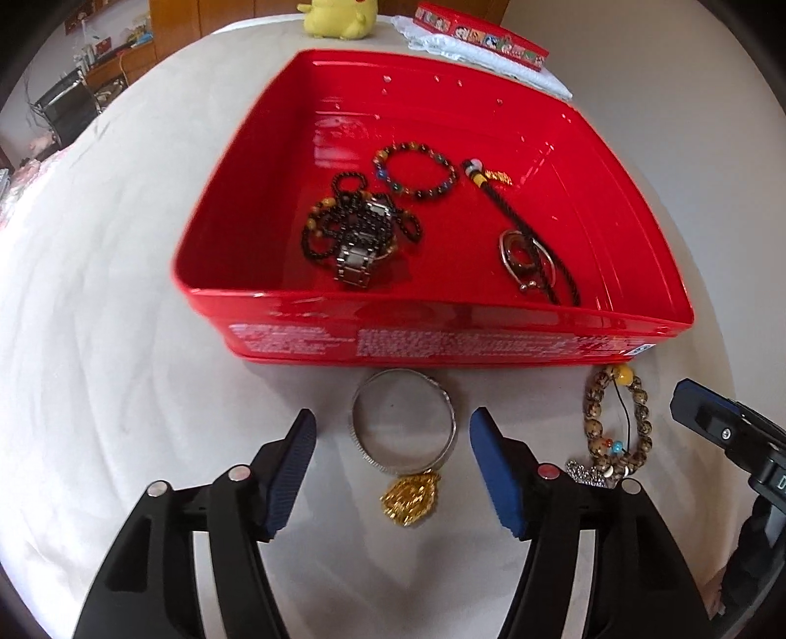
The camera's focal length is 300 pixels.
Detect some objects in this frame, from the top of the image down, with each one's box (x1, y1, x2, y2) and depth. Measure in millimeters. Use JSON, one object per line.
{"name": "red plastic box", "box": [173, 50, 693, 367], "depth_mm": 82}
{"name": "colorful bead bracelet", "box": [372, 142, 458, 200], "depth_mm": 188}
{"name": "black braided cord", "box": [462, 160, 581, 307], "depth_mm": 183}
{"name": "silver metal watch", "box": [336, 199, 393, 288], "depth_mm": 139}
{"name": "silver ring pendant", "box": [499, 230, 557, 292], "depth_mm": 176}
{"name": "brown bead bracelet", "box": [584, 364, 653, 482], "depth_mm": 133}
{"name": "silver bangle", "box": [348, 368, 457, 526], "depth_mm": 114}
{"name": "gold pendant", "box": [381, 470, 440, 526], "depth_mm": 114}

